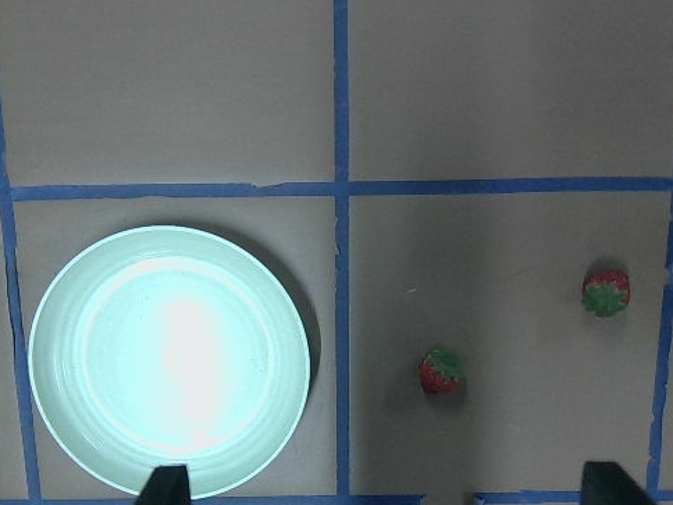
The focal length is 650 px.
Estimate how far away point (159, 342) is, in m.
0.471
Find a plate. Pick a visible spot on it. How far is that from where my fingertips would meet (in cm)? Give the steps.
Where the fingertips would meet: at (384, 482), depth ≈ 15.9 cm
Plate: at (167, 351), depth ≈ 47.3 cm
Forward = object depth - fingertip depth = 47.3 - 15.9 = 31.4 cm
Right of the fingertips ≈ -13.5 cm
Down from the fingertips ≈ -1.9 cm
Straight-line distance = √(forward² + right² + down²) = √(31.4² + (-13.5)² + (-1.9)²) = 34.2 cm
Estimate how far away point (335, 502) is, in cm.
50.4
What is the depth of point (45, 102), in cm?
44.5
